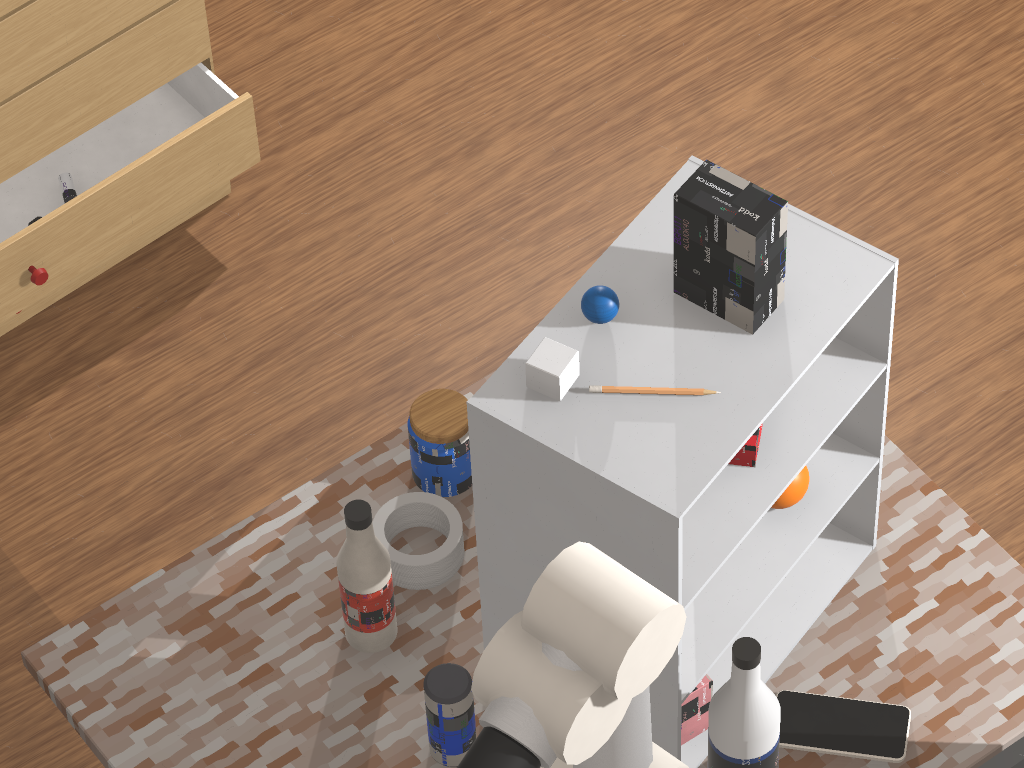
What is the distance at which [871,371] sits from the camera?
12.583 ft

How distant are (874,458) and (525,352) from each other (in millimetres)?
518

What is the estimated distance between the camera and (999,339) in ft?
17.790

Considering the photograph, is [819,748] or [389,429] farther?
[389,429]

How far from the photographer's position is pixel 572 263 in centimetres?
554.6

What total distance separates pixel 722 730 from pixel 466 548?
1.672 ft

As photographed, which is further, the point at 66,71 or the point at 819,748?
the point at 66,71

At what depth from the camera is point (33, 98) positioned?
519.4 centimetres

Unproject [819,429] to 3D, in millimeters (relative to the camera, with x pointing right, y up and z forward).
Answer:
(328, -48, 3788)

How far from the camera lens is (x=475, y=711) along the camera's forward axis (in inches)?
156.95

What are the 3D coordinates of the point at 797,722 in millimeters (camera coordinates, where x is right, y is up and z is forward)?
(317, -376, 3953)

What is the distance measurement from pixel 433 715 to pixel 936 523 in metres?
0.665

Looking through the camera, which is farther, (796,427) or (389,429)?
(389,429)

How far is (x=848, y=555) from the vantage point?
4.095 meters

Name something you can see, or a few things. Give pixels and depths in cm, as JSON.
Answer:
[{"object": "can", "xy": [449, 713], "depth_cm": 385.3}]

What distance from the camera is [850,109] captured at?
18.801 feet

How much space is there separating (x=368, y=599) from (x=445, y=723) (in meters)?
0.180

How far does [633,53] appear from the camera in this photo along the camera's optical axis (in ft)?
19.110
